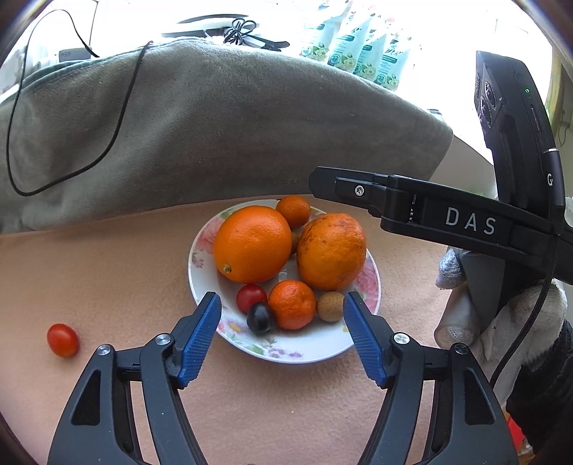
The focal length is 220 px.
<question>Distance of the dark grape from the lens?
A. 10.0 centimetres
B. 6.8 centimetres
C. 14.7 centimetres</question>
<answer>C</answer>
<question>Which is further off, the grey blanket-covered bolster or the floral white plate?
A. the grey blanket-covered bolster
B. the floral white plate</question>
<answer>A</answer>
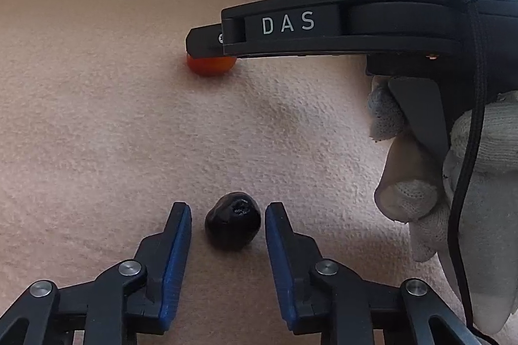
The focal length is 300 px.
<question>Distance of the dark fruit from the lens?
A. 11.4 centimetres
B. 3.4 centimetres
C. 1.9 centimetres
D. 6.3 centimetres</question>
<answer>A</answer>
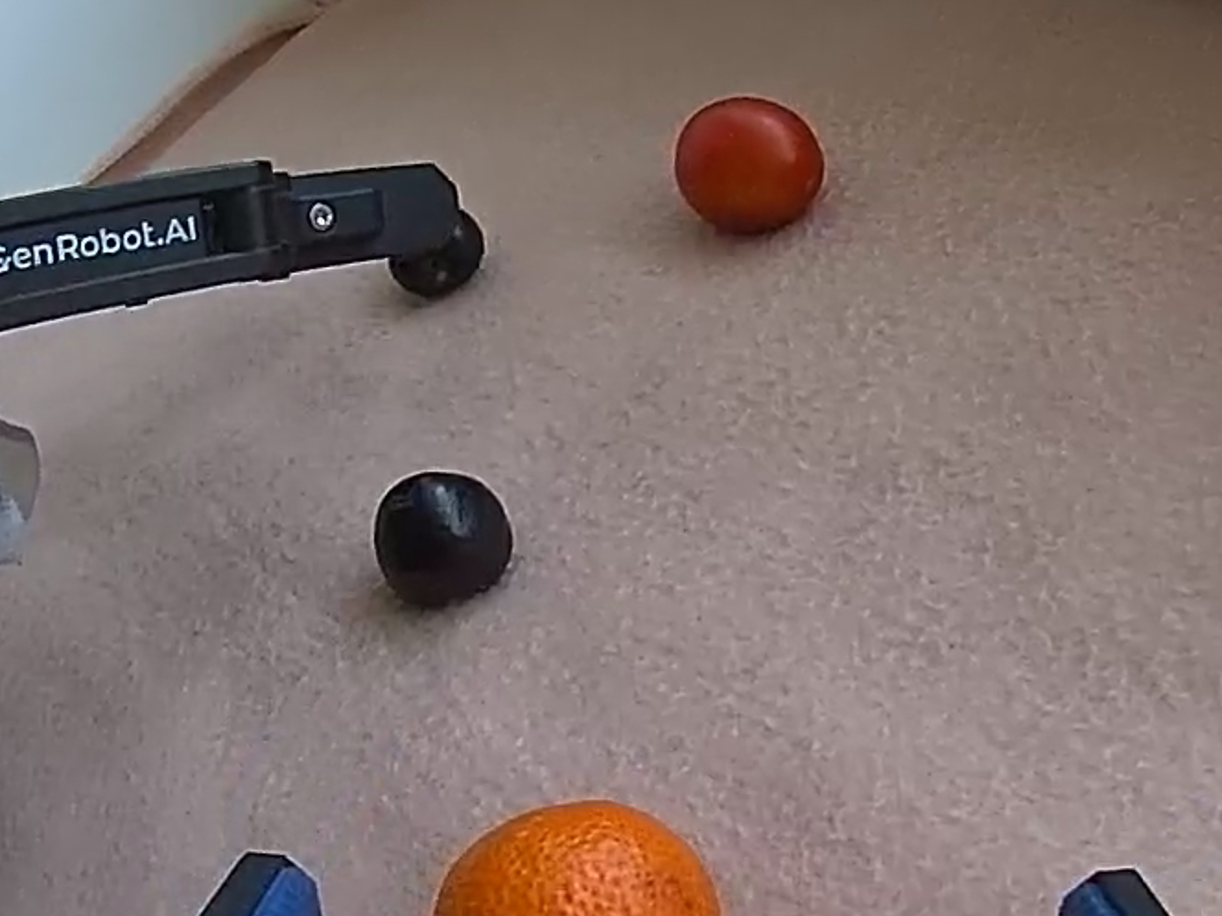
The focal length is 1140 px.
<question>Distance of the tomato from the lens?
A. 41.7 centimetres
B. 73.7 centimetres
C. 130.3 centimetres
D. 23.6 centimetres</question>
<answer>D</answer>
